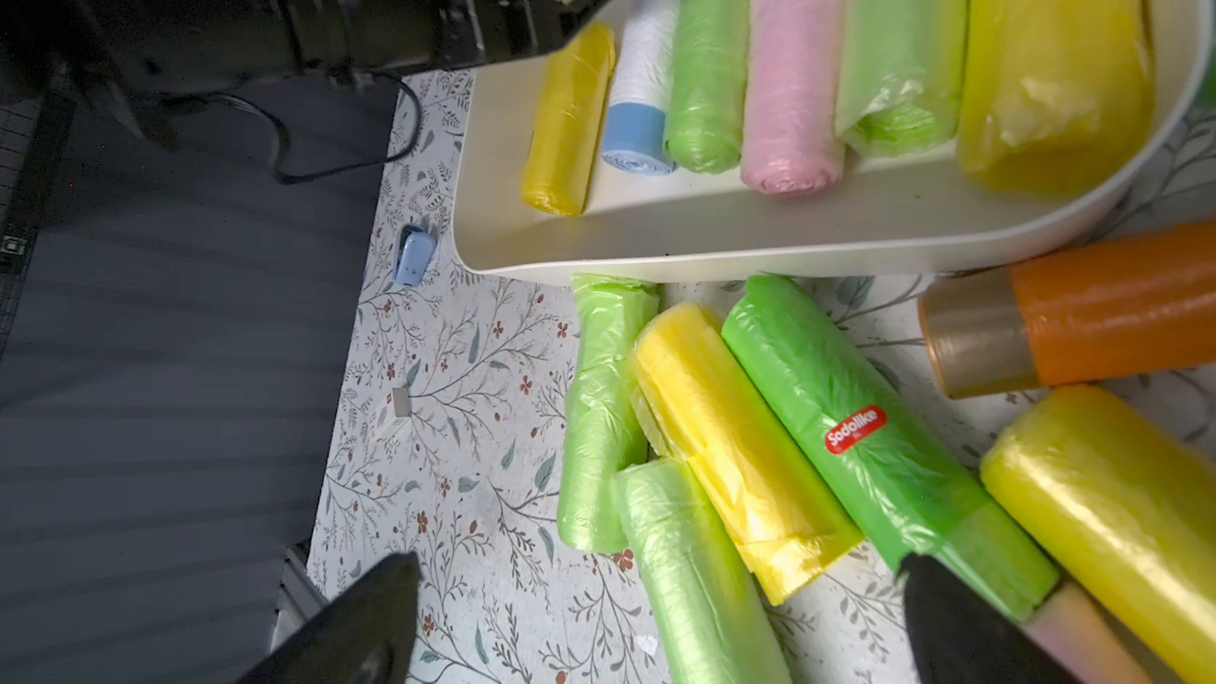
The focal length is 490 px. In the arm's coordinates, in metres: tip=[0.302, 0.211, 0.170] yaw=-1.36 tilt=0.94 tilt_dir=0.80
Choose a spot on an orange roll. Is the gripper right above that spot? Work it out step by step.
Orange roll: at (1198, 284)
Spot straight below the gripper: (860, 519)
Error right in the image ≈ 0.102 m
Error up in the image ≈ 0.067 m
Image right, in the arm's axes = (cos(yaw), sin(yaw)) = (cos(-1.36), sin(-1.36)) = (0.209, -0.978)
Image up, in the arm's axes = (-sin(yaw), cos(yaw)) = (0.978, 0.209)
Move = error right · image right + error up · image up = 0.102 · (0.209, -0.978) + 0.067 · (0.978, 0.209) = (0.087, -0.086) m
Target = tip + move = (0.302, 0.211) + (0.087, -0.086) = (0.389, 0.125) m
Distance to move = √(0.087² + (-0.086)²) = 0.122 m
Lined up (within 0.02 m)? 0.122 ≥ 0.02, so no
